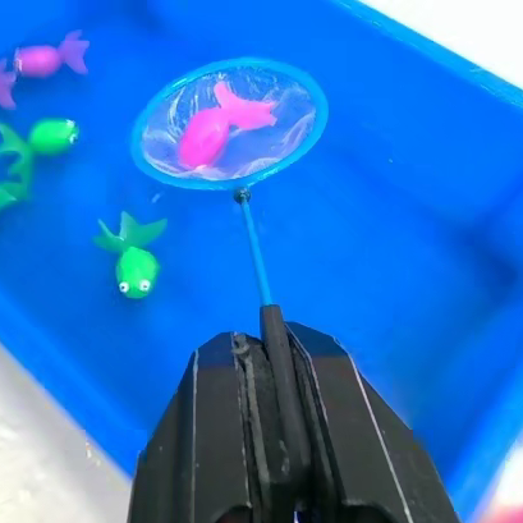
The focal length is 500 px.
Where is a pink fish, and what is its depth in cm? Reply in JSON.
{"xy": [40, 60], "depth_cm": 25.9}
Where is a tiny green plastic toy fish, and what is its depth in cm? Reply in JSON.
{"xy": [136, 269], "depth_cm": 20.8}
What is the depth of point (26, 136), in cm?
25.0
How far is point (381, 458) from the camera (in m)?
0.059
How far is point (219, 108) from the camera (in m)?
0.198
